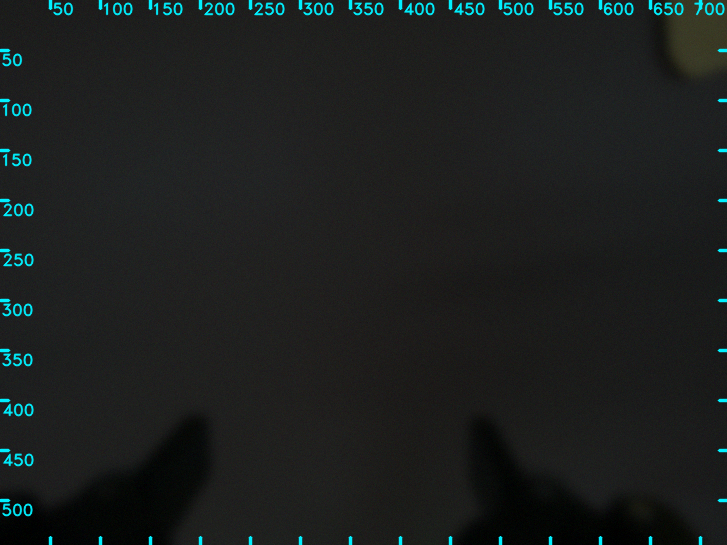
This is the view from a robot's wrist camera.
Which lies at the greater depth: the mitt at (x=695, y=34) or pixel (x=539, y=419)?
pixel (x=539, y=419)

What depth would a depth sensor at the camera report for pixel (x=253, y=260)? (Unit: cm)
57.2

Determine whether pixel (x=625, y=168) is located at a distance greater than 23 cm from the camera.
yes

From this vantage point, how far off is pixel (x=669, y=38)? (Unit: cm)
51.5

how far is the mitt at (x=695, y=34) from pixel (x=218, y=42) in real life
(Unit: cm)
56.1

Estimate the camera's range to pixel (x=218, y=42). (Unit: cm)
51.8

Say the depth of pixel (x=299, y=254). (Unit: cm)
57.2

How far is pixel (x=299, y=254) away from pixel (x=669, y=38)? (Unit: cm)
51.5

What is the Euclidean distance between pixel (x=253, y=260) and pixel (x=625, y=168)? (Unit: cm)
49.2

